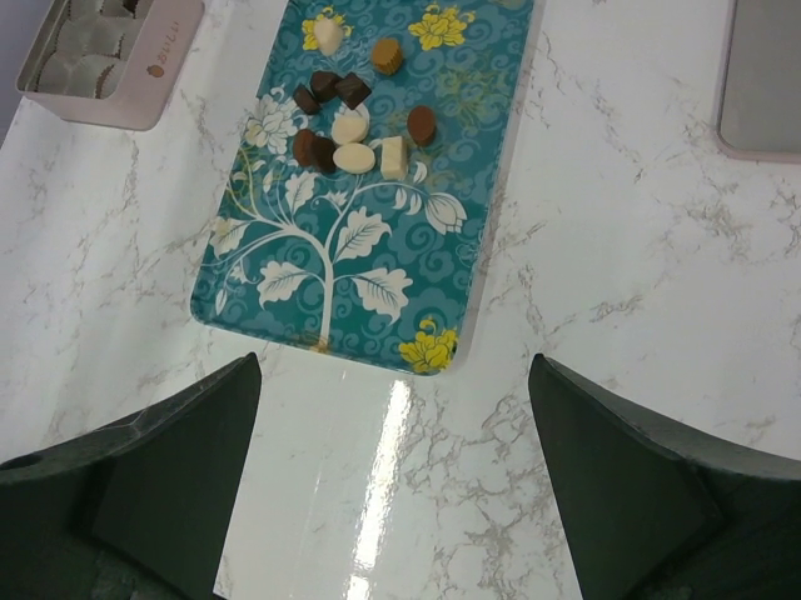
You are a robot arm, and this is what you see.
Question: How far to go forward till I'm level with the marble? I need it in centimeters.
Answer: 17.3 cm

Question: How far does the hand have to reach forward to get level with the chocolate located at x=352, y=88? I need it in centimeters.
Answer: 37.3 cm

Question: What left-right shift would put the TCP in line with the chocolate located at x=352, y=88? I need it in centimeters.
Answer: left 3.9 cm

